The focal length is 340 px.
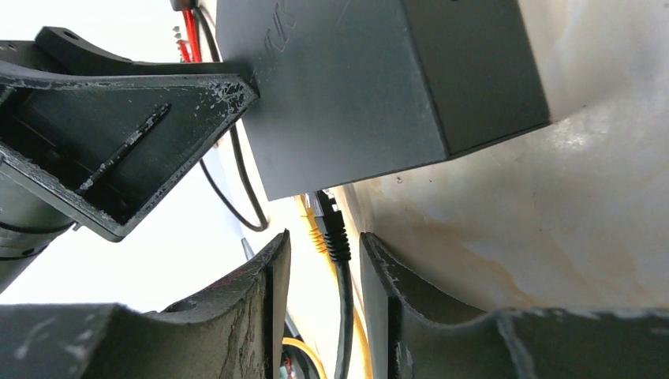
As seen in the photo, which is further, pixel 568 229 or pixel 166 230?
pixel 166 230

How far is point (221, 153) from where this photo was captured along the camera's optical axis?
636mm

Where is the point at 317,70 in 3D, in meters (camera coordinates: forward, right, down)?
(0.086, -0.004, -0.030)

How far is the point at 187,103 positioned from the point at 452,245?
116 millimetres

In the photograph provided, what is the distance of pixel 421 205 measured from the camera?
0.107m

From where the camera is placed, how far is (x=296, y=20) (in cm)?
8.8

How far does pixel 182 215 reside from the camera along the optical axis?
716mm

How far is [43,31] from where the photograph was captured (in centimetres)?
18.4

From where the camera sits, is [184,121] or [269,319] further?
[184,121]

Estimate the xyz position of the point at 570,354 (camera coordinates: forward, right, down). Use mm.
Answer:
(32, 22, 15)

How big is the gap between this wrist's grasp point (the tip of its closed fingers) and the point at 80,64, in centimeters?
17.2

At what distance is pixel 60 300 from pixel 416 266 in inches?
31.18

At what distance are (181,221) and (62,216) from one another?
57.6 centimetres

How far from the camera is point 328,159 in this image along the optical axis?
98 millimetres

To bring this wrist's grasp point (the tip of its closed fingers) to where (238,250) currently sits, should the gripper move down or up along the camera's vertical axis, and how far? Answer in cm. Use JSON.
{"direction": "down", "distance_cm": 11.6}

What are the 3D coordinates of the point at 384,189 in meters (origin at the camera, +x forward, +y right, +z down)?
(0.124, 0.018, -0.001)

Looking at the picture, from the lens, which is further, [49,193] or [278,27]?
[49,193]

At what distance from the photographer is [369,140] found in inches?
2.86

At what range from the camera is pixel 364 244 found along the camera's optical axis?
13.0 centimetres

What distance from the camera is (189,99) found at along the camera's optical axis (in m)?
0.140

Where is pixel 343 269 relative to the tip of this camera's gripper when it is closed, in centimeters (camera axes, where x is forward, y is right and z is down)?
(0.0, 0.8, 1.4)

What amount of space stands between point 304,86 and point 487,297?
3.03 inches

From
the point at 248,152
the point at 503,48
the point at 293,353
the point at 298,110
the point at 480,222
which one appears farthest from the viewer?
the point at 293,353

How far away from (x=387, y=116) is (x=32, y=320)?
2.23 inches

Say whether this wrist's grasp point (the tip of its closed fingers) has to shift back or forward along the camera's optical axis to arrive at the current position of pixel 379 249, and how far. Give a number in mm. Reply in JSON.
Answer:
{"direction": "back", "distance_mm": 30}

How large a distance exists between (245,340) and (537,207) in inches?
2.56

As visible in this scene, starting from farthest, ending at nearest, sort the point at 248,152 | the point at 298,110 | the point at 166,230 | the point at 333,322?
the point at 166,230 → the point at 248,152 → the point at 333,322 → the point at 298,110
